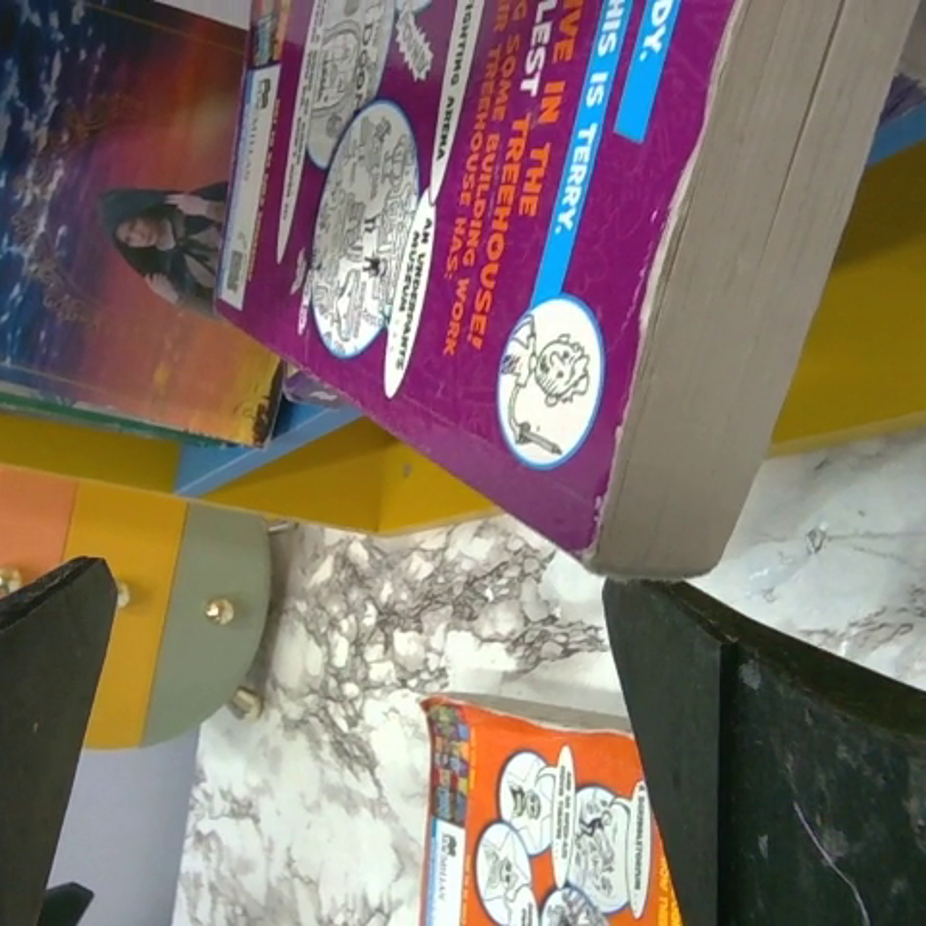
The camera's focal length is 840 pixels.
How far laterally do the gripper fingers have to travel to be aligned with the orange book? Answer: Estimate: 65 mm right.
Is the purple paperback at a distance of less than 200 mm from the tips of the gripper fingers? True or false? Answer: True.
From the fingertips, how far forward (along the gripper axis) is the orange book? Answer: Something like 17 mm.
